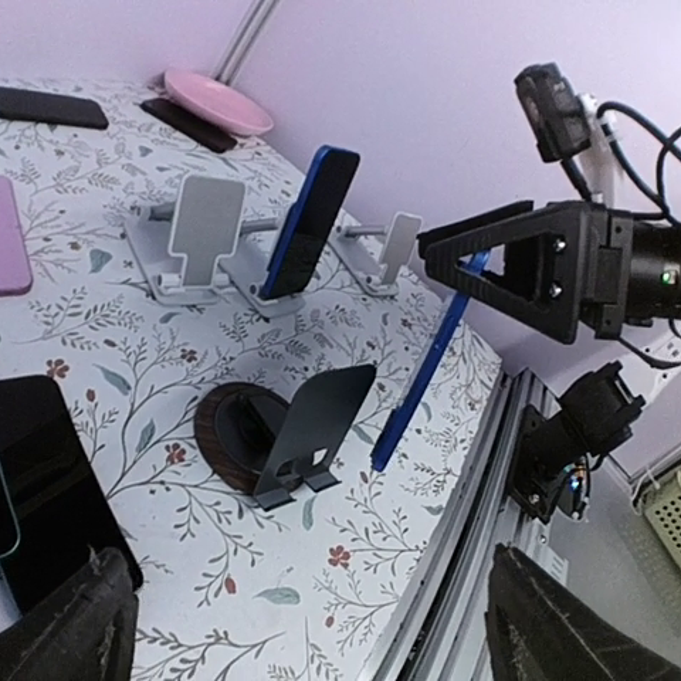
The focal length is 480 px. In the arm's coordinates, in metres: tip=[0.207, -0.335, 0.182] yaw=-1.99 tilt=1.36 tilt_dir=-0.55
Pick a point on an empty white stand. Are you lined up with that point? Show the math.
Empty white stand: at (207, 227)
Spot straight below the gripper: (121, 669)
Gap right in the picture ≈ -0.031 m, ignoring height (the point only appears right of the landing spot because of the viewpoint)
Gap up in the picture ≈ 0.304 m
Picture right, in the arm's axes = (cos(yaw), sin(yaw)) = (cos(-1.99), sin(-1.99)) = (-0.407, -0.913)
Picture up, in the arm's axes = (-sin(yaw), cos(yaw)) = (0.913, -0.407)
Move = gap right · picture right + gap up · picture up = -0.031 · (-0.407, -0.913) + 0.304 · (0.913, -0.407) = (0.290, -0.095) m
New position = tip + move = (0.207, -0.335) + (0.290, -0.095) = (0.497, -0.430) m
Distance to move = √(0.290² + (-0.095)²) = 0.305 m
Lined up (within 0.02 m)? 0.305 ≥ 0.02, so no
